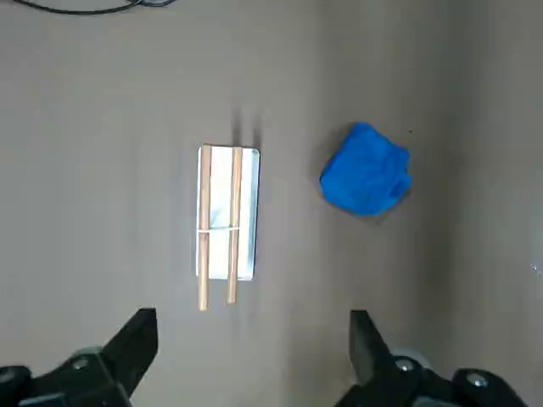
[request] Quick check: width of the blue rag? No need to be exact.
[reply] 5 inches
